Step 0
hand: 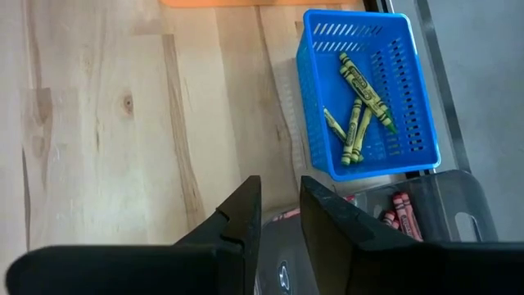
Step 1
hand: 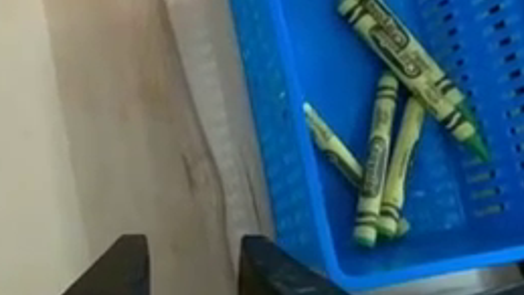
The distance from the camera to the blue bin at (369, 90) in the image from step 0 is 28.3 centimeters.
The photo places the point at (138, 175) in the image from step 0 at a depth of 23.3 centimeters.
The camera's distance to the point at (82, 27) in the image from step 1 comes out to 25.8 centimeters.
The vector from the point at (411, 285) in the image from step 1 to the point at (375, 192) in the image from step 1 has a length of 4.6 centimeters.
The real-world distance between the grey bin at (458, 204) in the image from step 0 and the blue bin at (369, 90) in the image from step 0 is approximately 13.4 centimeters.
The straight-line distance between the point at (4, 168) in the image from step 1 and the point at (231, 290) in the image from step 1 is 9.8 centimeters.
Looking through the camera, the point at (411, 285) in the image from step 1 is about 28.3 centimeters away.
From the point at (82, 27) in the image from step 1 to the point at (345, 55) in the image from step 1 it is 11.4 centimeters.
